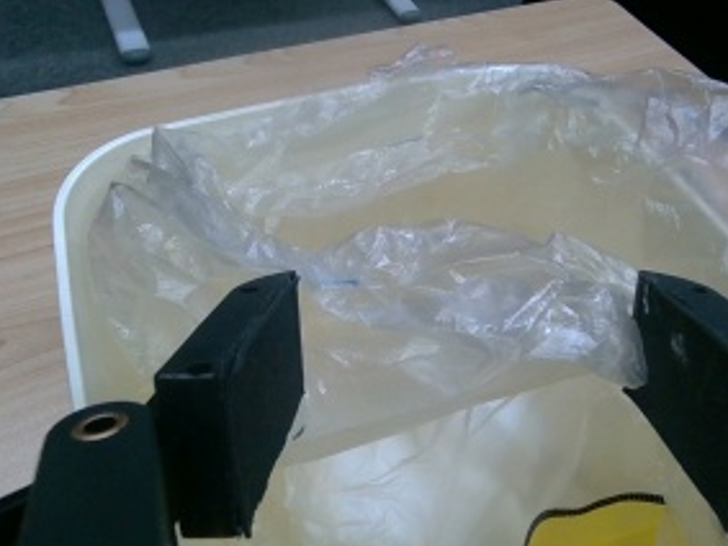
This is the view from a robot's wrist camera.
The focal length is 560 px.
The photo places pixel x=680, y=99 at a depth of 4.8 inches.
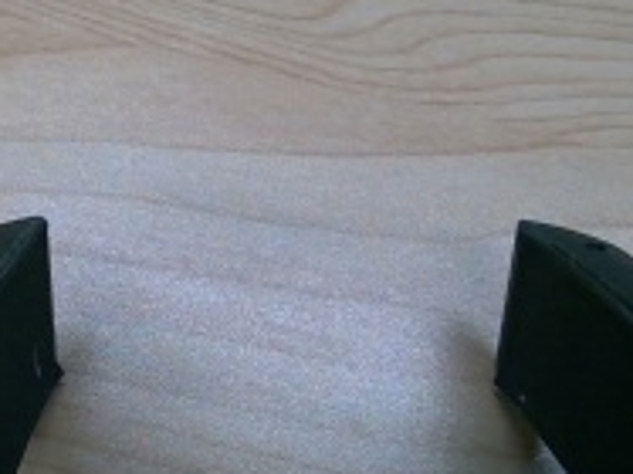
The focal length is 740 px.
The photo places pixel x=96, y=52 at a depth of 5.1 inches.
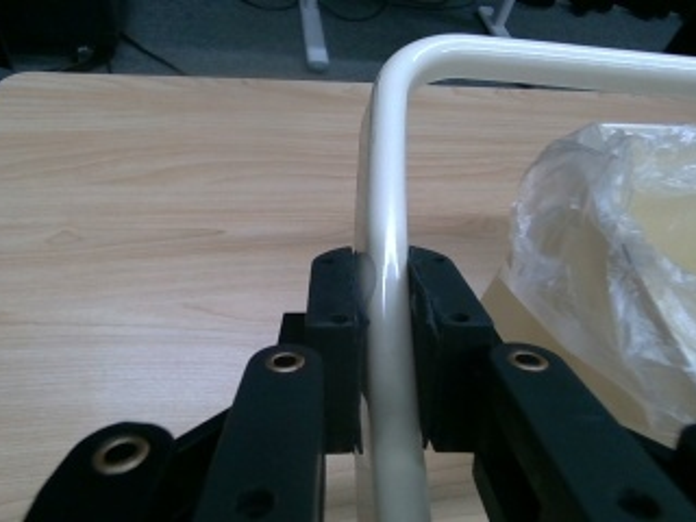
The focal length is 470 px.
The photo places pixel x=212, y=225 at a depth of 12.9 inches.
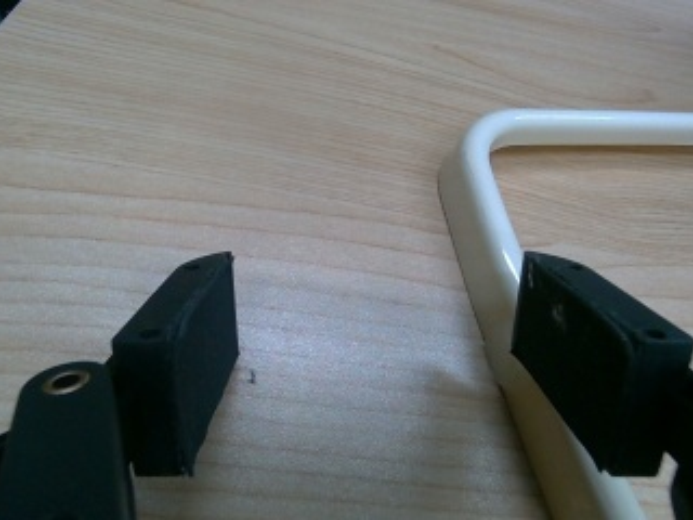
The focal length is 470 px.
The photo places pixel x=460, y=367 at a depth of 4.6 inches.
